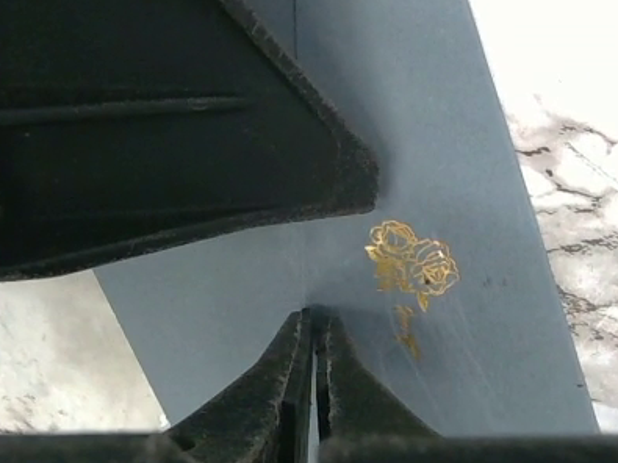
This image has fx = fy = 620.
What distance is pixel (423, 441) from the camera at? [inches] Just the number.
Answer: 1.3
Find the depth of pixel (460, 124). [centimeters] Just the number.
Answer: 12.9
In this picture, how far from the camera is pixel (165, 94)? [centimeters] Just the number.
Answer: 10.3
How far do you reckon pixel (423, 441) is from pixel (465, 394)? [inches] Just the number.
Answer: 4.8
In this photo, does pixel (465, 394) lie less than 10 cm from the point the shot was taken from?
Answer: No.
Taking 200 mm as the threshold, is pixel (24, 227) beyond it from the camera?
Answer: No.
